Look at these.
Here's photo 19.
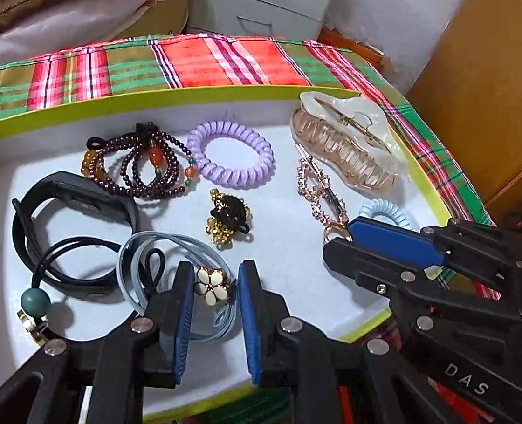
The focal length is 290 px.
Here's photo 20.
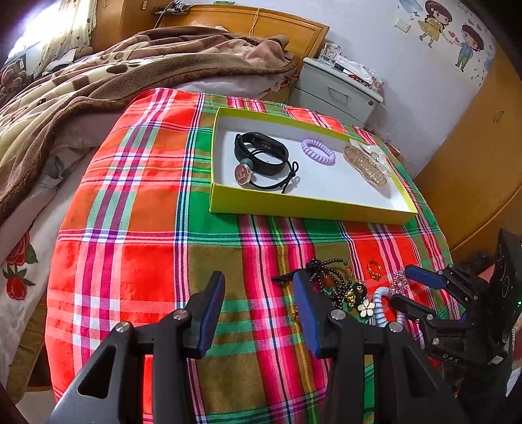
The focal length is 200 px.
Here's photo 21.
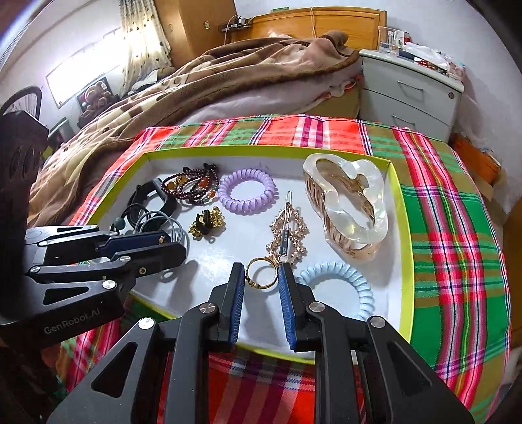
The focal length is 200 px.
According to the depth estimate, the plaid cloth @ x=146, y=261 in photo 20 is 12.9 cm from the camera.
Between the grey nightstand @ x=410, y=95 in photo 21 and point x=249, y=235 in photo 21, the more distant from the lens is the grey nightstand @ x=410, y=95 in photo 21.
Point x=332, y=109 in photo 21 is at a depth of 61.1 cm.
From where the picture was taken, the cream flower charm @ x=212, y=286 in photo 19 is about 11.9 cm away.
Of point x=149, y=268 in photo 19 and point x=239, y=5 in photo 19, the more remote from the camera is point x=239, y=5 in photo 19.
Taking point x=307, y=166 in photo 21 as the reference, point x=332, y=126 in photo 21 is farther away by 8.3 cm.
